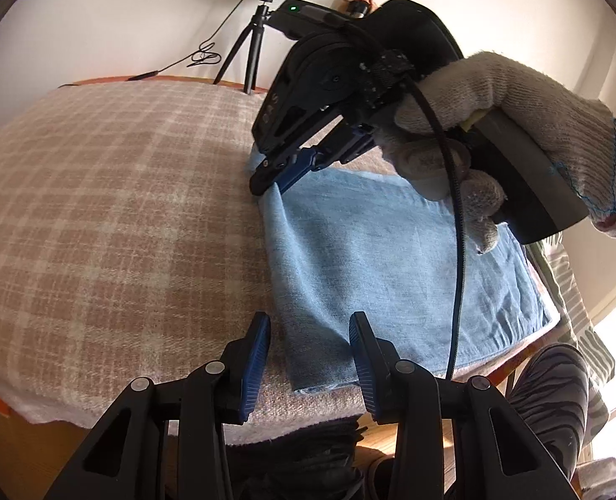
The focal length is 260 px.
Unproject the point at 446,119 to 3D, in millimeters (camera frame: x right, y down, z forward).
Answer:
(57, -54, 86)

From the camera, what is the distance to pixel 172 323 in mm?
124

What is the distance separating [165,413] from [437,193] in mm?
135

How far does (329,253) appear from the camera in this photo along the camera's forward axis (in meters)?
0.200

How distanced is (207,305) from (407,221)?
0.233 m

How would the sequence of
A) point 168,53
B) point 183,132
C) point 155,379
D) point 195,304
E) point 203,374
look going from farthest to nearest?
point 168,53 > point 183,132 > point 195,304 > point 155,379 > point 203,374

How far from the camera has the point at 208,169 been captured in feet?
0.747

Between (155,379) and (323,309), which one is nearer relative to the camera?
(155,379)

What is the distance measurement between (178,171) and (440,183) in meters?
0.215

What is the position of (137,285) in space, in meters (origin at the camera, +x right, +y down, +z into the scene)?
(-0.102, 0.021, 0.129)

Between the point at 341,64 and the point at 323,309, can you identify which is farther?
the point at 323,309

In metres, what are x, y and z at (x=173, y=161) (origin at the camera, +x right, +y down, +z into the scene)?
(-0.131, -0.086, 0.218)

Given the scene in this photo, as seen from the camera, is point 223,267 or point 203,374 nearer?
point 203,374

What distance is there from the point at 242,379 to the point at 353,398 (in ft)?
0.299

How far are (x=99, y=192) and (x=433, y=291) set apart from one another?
1.013ft

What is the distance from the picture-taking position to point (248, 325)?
5.66 inches

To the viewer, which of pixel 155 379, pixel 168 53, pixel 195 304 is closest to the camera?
pixel 155 379

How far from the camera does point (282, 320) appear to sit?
14.4cm

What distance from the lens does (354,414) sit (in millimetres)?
140

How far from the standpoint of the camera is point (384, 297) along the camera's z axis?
192 mm

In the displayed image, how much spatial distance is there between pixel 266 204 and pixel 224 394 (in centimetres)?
15.2

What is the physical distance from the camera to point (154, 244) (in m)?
0.154

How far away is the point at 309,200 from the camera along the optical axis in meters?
0.236
